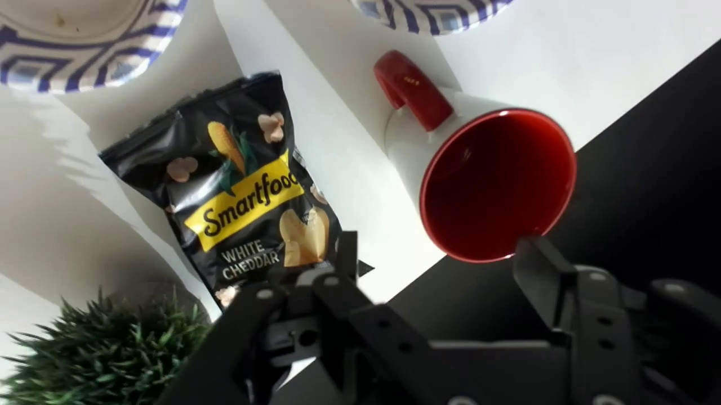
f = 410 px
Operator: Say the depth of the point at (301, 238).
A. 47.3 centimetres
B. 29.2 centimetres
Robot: B
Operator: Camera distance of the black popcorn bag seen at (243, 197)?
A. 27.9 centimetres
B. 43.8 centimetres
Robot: A
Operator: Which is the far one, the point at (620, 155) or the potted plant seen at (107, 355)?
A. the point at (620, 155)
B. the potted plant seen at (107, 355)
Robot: A
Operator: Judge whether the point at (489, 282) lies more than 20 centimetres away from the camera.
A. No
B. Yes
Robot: B
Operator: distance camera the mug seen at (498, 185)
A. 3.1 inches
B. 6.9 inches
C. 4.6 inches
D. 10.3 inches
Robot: D
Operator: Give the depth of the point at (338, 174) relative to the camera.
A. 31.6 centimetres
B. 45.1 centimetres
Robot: A
